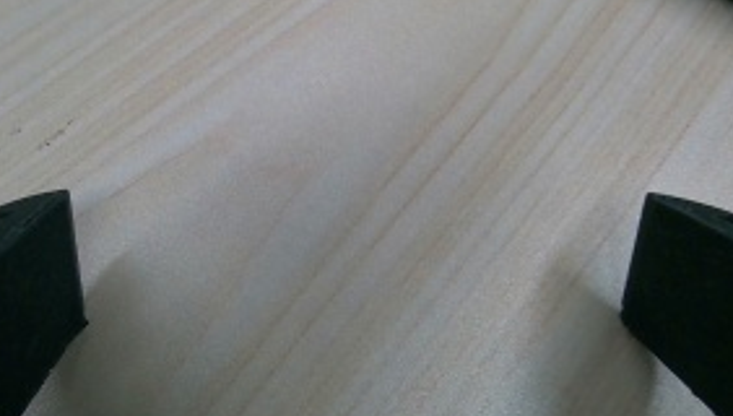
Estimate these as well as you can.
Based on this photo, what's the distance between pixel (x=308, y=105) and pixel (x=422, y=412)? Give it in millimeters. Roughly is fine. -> 62
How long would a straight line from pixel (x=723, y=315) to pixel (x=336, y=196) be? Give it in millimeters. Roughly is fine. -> 62
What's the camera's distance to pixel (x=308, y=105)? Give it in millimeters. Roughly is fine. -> 117
